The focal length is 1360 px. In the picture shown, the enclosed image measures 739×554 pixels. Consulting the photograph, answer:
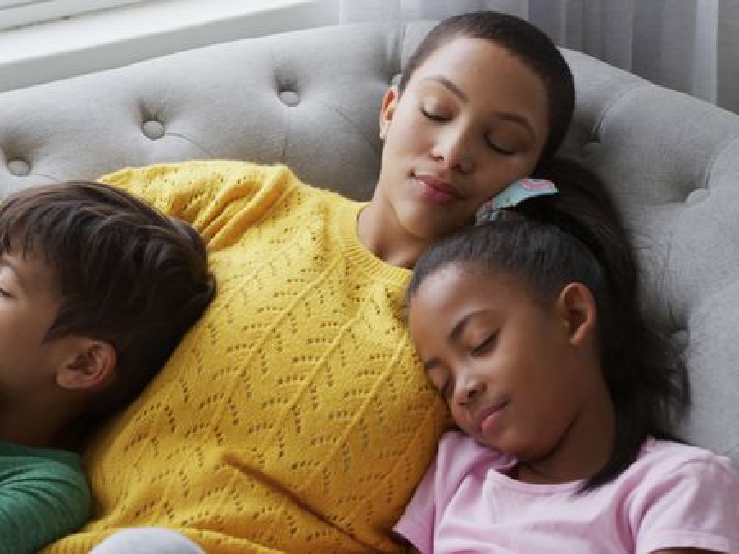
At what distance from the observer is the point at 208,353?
1.41 metres

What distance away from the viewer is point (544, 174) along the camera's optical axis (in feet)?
5.17

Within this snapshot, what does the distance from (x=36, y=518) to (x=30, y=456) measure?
0.09 metres

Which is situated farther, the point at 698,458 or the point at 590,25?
the point at 590,25

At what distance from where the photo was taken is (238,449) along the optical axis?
1.38 meters

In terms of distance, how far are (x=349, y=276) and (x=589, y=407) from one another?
32 centimetres

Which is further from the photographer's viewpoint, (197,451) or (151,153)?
(151,153)

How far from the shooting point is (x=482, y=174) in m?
1.51

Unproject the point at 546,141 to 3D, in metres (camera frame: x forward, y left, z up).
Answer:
(1.58, -0.21, 0.16)

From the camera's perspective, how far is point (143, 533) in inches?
46.0

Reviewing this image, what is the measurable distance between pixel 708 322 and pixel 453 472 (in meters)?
0.31

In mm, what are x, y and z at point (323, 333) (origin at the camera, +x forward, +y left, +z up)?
(1436, 48, -60)

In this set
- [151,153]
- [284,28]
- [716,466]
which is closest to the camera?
[716,466]

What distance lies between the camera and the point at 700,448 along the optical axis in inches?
52.7

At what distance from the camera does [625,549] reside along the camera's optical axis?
127 centimetres

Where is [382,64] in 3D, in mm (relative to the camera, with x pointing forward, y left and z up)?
(1849, -18, 289)

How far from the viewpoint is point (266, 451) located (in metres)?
1.38

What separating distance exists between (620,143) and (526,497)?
482mm

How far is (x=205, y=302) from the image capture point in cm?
148

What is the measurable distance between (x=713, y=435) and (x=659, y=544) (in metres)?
0.18

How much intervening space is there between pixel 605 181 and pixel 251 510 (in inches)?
22.7

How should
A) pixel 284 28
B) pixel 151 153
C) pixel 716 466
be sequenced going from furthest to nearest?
pixel 284 28
pixel 151 153
pixel 716 466
